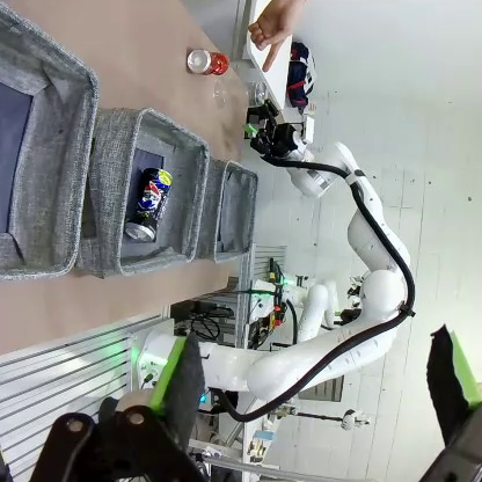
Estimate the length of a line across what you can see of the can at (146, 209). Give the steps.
True span ≈ 12.0 cm
Endpoints: (137, 240), (159, 169)
Span in the image = √((159 − 137)² + (240 − 169)²) = 74 px
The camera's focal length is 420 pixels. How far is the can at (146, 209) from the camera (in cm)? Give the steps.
Depth = focal length × true span / span in the image = 420 × 12.0 / 74 = 68.1 cm
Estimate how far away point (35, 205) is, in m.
0.415
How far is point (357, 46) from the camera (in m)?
2.713
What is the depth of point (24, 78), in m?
0.367
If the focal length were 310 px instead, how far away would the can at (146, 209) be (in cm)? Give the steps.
Depth = focal length × true span / span in the image = 310 × 12.0 / 74 = 50.3 cm
